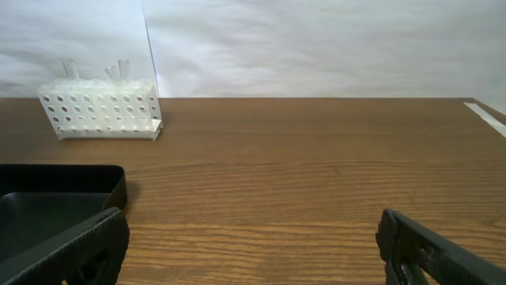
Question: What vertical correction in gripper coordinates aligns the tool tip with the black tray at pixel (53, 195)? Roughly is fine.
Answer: 6 inches down.

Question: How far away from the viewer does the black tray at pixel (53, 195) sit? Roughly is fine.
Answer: Roughly 14 inches.

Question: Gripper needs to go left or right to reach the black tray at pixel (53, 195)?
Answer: Left.

